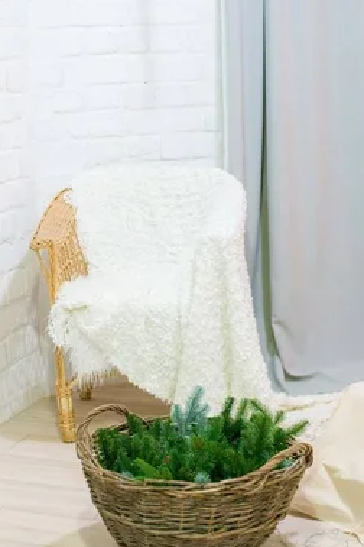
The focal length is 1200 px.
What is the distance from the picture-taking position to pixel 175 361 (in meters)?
3.04

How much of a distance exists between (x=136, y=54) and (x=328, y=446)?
1.48m

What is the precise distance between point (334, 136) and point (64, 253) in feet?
3.05

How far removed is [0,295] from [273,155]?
2.97ft

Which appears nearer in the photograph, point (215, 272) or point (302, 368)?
point (215, 272)

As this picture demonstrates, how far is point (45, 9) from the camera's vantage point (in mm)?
3566

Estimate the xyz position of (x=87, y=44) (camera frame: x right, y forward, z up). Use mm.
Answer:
(-286, 3594, 692)

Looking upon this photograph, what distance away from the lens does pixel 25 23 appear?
355 cm

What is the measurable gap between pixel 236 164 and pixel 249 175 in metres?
0.05

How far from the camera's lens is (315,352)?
12.1 ft

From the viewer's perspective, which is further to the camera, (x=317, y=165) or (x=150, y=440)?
(x=317, y=165)

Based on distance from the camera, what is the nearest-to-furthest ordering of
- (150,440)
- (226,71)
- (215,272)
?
(150,440), (215,272), (226,71)

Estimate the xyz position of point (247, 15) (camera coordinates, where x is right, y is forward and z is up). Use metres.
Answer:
(0.20, 3.53, 0.77)

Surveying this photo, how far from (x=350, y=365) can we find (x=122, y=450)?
4.47 ft

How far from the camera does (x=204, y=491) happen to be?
2.31m

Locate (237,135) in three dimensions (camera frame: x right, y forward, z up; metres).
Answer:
(0.17, 3.57, 0.41)

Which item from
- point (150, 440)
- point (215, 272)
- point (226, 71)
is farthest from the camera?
point (226, 71)

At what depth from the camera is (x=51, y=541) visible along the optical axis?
2.65 metres

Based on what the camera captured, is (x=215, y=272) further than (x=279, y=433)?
Yes

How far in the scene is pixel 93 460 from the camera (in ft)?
8.07

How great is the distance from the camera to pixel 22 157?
3.56 meters

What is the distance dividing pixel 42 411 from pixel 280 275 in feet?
2.68

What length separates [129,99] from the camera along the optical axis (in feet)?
12.0
